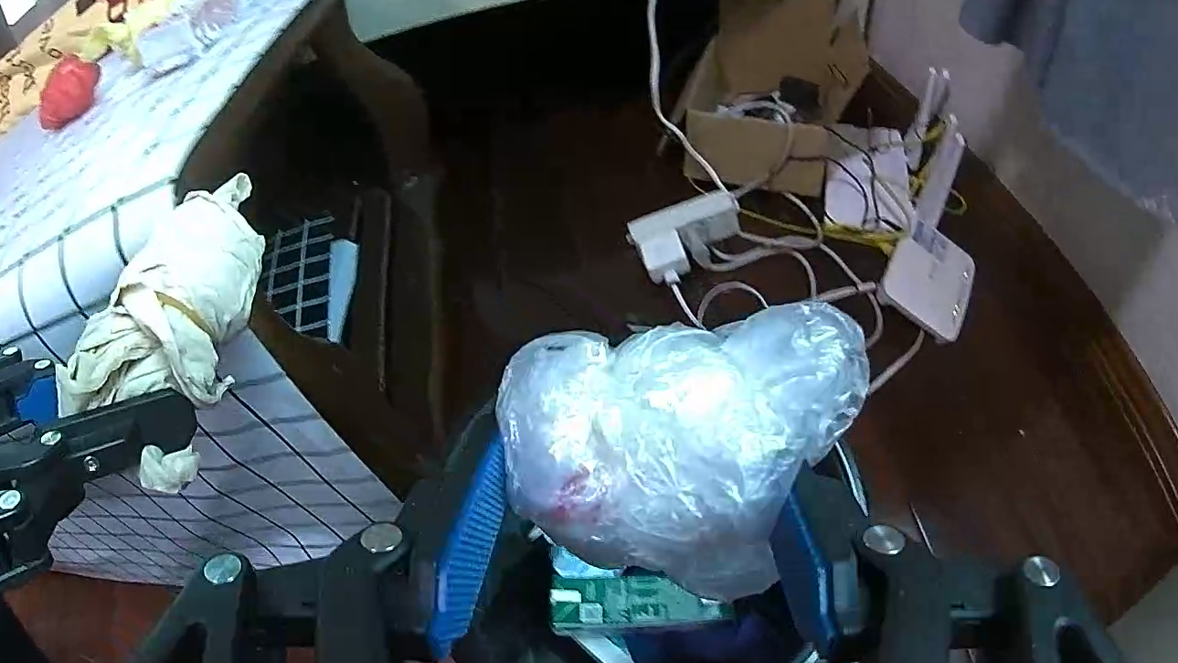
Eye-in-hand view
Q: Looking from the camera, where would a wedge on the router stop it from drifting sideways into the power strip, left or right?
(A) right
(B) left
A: B
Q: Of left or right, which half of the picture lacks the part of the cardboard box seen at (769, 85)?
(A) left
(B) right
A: A
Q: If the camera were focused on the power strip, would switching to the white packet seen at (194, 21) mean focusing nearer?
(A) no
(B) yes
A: B
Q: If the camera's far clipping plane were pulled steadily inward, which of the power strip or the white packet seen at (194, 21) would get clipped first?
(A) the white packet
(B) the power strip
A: B
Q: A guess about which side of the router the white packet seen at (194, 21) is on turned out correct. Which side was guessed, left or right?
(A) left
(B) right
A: A
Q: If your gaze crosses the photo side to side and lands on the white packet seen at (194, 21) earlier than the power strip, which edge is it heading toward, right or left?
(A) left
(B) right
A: B
